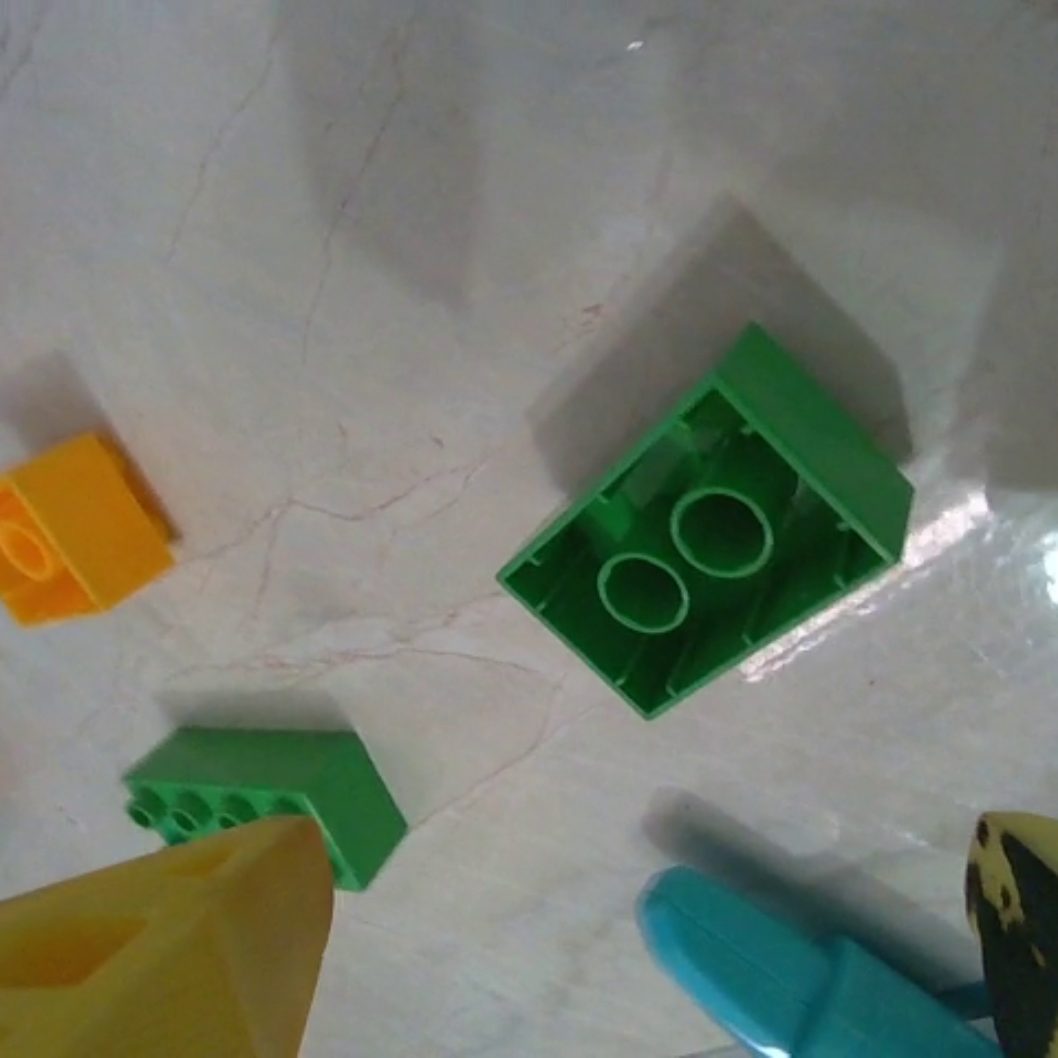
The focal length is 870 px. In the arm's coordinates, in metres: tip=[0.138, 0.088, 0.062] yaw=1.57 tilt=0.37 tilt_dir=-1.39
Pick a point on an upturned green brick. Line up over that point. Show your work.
Upturned green brick: pixel (710, 519)
Going straight down, the gripper lands at: (730, 670)
Offset right in the picture ≈ -0.006 m
Offset up in the picture ≈ 0.020 m
Picture right, in the arm's axes = (cos(yaw), sin(yaw)) = (cos(1.57), sin(1.57)) = (0.001, 1.000)
Picture up, in the arm's axes = (-sin(yaw), cos(yaw)) = (-1.000, 0.001)
Move = offset right × picture right + offset up × picture up = -0.006 × (0.001, 1.000) + 0.020 × (-1.000, 0.001) = (-0.020, -0.006) m
New position = tip + move = (0.138, 0.088) + (-0.020, -0.006) = (0.118, 0.082) m
Length of the move = √((-0.020)² + (-0.006)²) = 0.021 m
Lined up before moving (within 0.02 m)? 0.021 ≥ 0.02, so no
